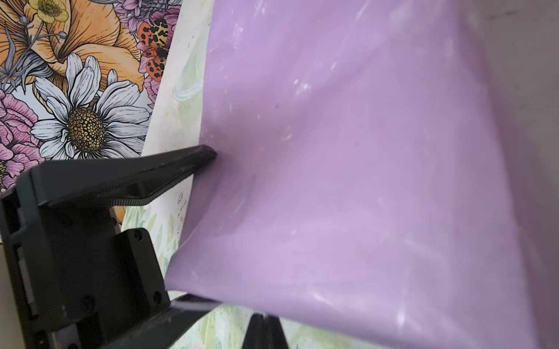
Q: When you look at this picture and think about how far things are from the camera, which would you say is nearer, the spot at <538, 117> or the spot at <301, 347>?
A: the spot at <538, 117>
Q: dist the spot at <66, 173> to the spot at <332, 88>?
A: roughly 127 mm
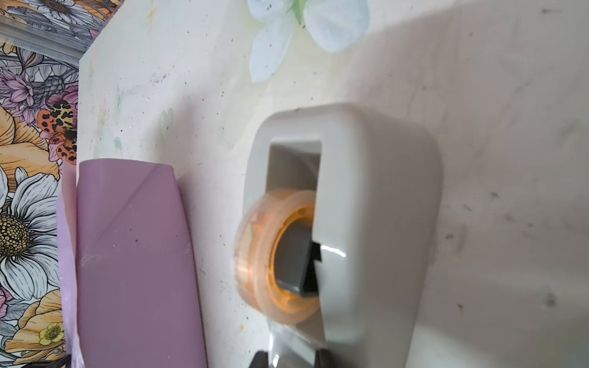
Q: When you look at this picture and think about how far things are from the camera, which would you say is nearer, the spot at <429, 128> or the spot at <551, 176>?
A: the spot at <551, 176>
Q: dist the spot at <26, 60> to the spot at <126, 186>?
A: roughly 760 mm
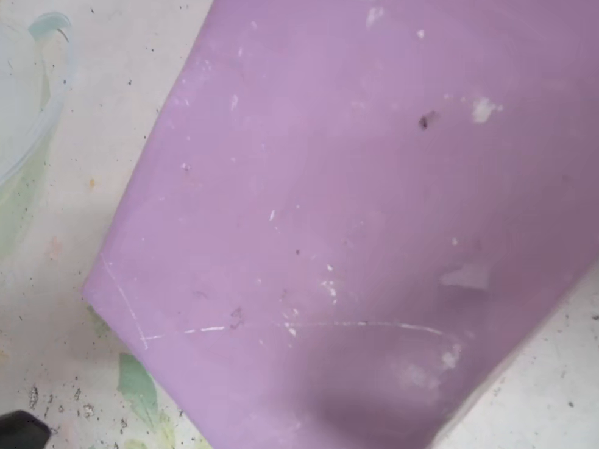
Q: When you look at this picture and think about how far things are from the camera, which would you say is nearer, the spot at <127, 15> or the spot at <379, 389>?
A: the spot at <379, 389>
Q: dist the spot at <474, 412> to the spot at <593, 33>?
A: roughly 130 mm
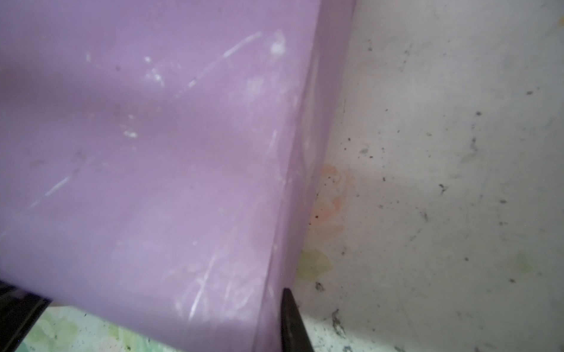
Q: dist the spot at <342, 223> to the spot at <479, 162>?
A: roughly 77 mm
